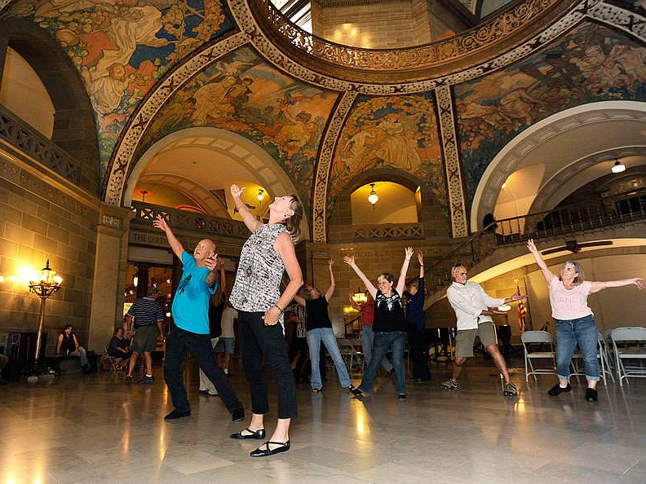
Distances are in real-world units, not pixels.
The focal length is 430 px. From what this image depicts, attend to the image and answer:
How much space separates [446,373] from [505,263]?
5.59 m

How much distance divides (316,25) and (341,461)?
1618cm

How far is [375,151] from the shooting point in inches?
566

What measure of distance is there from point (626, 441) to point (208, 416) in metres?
2.86

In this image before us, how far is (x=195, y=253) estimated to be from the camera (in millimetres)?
3572

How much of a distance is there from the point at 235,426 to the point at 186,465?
1.05 metres

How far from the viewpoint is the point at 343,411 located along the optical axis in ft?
11.9

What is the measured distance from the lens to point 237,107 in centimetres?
1193

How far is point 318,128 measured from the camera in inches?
520

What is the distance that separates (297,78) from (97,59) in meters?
4.73

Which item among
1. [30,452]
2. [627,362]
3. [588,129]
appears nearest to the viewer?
[30,452]

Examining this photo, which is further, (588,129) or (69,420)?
(588,129)

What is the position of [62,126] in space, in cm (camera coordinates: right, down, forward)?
(-573, -254, 947)

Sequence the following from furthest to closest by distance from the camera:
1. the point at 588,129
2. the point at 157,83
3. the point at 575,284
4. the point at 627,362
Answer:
the point at 588,129 > the point at 157,83 > the point at 627,362 > the point at 575,284

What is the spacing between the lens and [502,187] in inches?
604

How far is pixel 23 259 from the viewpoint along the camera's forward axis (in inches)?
296

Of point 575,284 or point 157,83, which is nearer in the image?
point 575,284

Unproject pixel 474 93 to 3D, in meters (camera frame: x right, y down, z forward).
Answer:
(4.30, -4.23, 12.23)

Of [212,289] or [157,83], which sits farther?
[157,83]

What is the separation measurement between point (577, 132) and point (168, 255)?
1321cm

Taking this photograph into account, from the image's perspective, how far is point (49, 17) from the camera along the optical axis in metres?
8.05

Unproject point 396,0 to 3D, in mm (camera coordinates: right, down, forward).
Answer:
(2684, -8796, 15663)

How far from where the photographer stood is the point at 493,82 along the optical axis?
38.7 feet
